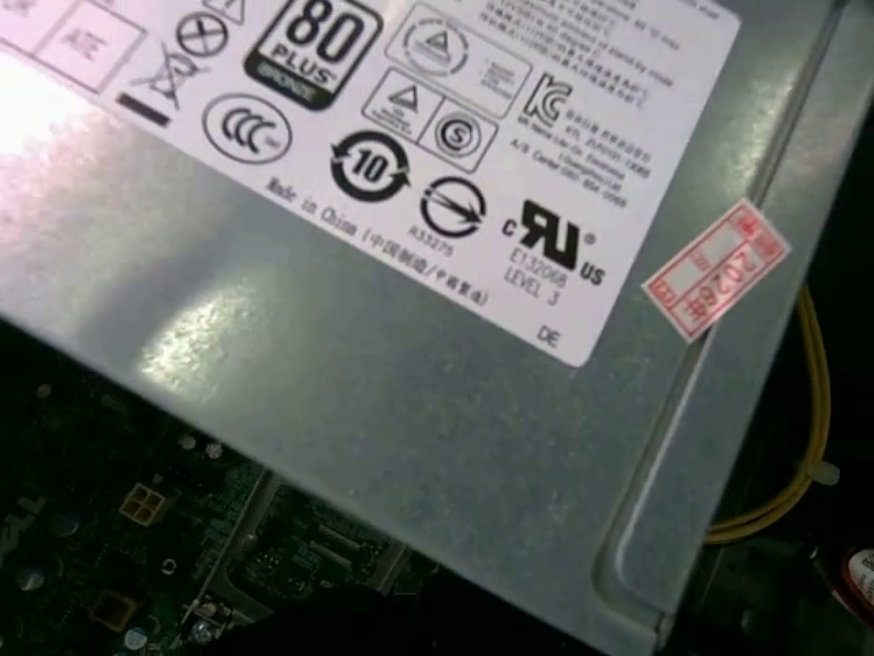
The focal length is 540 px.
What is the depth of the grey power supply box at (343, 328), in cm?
4.7
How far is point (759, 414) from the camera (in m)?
0.210
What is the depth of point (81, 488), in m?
0.168
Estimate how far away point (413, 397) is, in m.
0.045
